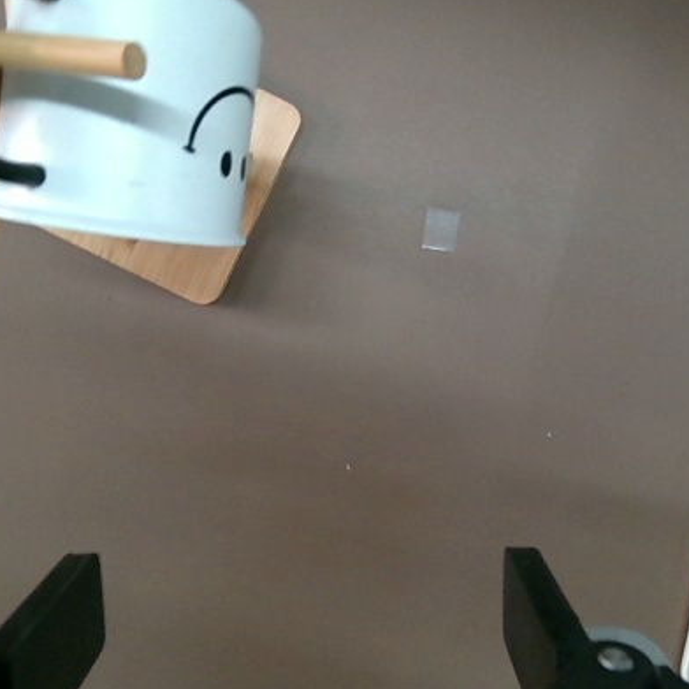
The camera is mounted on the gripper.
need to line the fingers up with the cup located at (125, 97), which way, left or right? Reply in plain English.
The cup located at (125, 97)? left.
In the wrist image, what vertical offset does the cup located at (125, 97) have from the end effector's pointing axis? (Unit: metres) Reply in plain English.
Target offset 0.124 m up.
